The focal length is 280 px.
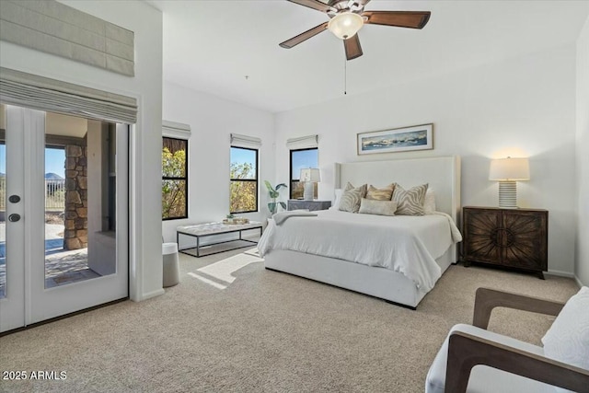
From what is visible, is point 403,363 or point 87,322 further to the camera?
point 87,322

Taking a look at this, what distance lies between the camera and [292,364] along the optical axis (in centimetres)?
177

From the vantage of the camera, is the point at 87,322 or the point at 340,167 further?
the point at 340,167

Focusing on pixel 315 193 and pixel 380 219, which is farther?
pixel 315 193

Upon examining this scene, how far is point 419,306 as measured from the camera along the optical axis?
2.62 m

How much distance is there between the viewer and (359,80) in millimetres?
4629

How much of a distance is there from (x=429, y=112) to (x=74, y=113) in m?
4.64

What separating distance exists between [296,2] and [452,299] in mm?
3020

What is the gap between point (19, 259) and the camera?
215 centimetres

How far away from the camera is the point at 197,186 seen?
17.1ft

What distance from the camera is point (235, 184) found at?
6.01m

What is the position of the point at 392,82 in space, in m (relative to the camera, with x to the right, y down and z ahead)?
(1.65, -1.92, 4.71)

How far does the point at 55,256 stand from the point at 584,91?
5412 mm

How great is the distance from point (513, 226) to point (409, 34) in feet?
8.81

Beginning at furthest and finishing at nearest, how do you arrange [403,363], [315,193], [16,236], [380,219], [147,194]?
[315,193], [380,219], [147,194], [16,236], [403,363]

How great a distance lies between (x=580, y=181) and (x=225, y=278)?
4239mm

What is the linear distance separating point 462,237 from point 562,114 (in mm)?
1948

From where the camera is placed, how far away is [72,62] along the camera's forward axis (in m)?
2.29

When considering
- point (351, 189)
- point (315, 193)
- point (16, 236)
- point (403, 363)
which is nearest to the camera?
point (403, 363)

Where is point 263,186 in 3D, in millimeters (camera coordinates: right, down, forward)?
(-715, -235, 6488)

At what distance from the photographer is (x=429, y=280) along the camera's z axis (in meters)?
2.61

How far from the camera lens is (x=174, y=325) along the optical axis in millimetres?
2258

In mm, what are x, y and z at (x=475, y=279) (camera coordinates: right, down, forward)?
(2209, 1012, 3420)
